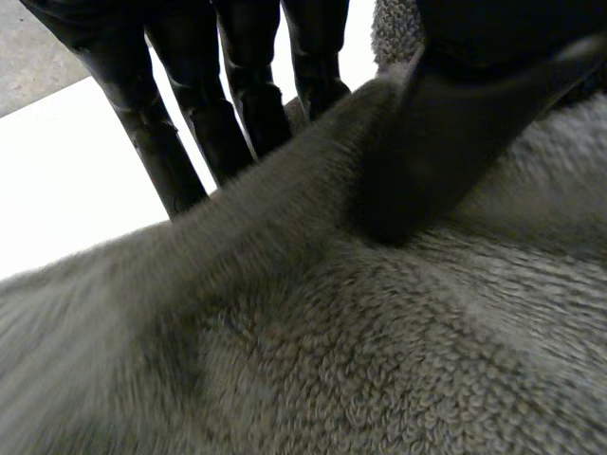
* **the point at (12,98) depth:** 493 millimeters
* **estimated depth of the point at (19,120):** 450 millimeters
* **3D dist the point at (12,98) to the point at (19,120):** 74 millimeters
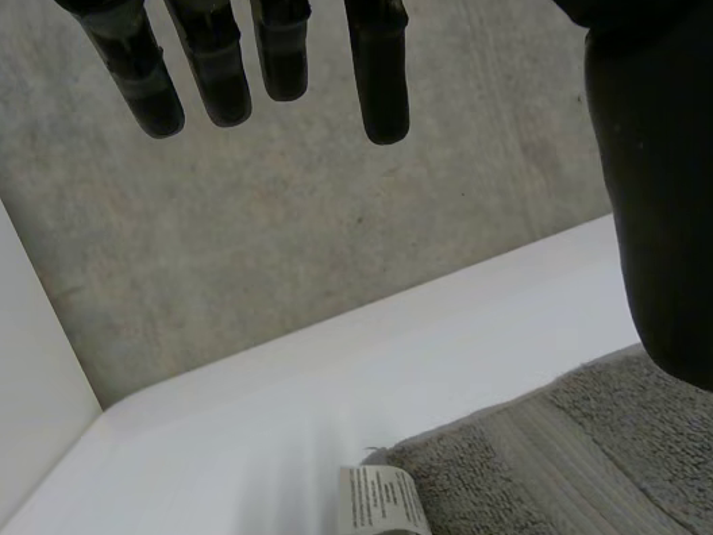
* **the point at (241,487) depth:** 321 millimeters
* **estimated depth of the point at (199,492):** 335 millimeters
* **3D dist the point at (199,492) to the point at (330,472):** 94 millimeters
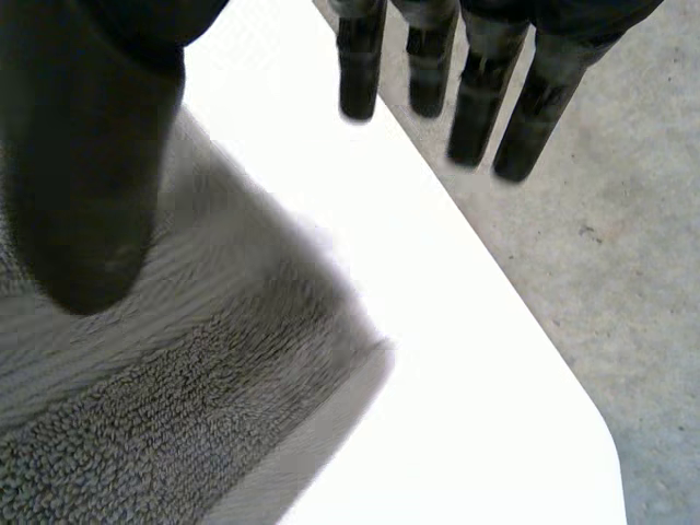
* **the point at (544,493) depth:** 325 millimeters
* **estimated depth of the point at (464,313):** 384 millimeters
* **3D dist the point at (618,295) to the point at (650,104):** 207 millimeters
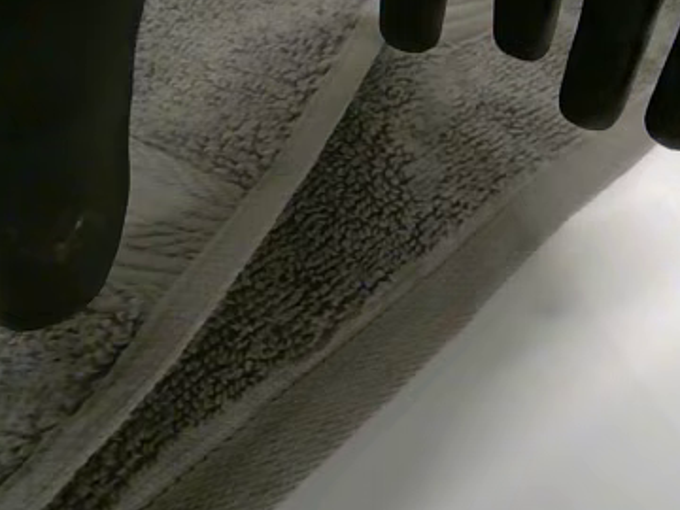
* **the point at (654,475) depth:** 175 millimeters
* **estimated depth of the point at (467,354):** 175 millimeters
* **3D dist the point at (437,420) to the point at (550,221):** 78 millimeters
